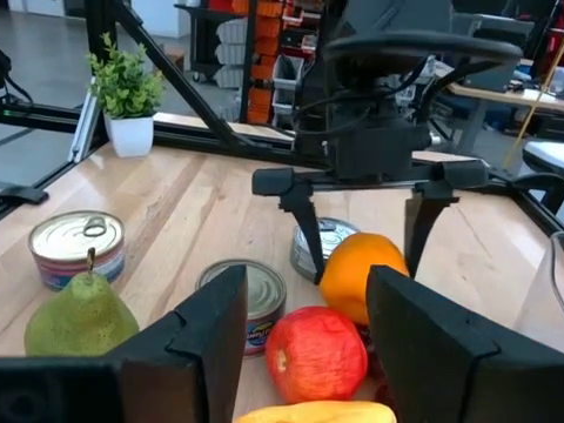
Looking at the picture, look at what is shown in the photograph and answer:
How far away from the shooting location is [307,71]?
602 millimetres

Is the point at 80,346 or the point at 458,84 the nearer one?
the point at 80,346

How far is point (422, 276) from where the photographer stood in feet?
1.46

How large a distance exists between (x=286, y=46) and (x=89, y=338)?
2.43 meters

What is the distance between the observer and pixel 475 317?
0.07 meters

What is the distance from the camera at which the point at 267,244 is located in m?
0.46

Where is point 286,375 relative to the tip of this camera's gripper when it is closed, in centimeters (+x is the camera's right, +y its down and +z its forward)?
(-0.4, 9.3, 15.2)

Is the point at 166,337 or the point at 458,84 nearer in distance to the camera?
the point at 166,337

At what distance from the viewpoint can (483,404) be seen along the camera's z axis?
57 millimetres

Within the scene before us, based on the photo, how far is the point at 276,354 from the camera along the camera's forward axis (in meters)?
0.28

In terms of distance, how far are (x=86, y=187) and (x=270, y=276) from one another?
0.34 m

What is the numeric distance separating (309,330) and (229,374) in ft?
0.63

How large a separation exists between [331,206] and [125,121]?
34.4cm

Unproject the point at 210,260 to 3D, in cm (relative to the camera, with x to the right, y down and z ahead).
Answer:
(-7.9, 5.4, 42.1)

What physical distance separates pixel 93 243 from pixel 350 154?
10.00 inches

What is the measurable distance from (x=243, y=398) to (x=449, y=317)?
25.1cm

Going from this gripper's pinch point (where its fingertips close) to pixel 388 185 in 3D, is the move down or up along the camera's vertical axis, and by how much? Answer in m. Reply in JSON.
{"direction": "up", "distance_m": 0.041}

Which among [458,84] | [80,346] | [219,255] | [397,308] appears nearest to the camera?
[397,308]

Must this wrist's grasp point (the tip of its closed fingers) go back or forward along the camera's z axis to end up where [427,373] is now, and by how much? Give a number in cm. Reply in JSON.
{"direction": "back", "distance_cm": 3.6}

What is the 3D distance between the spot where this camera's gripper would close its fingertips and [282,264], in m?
0.33

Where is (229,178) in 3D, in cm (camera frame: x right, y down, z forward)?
(-8.4, -5.3, 60.9)

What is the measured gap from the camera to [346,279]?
286mm

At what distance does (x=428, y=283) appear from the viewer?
0.43 metres

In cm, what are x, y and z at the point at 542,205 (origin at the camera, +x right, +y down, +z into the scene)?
(41.8, -1.0, 62.4)

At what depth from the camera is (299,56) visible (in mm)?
2388

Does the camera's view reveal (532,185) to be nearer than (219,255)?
No

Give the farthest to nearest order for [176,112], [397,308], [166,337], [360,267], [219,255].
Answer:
[176,112]
[219,255]
[360,267]
[397,308]
[166,337]
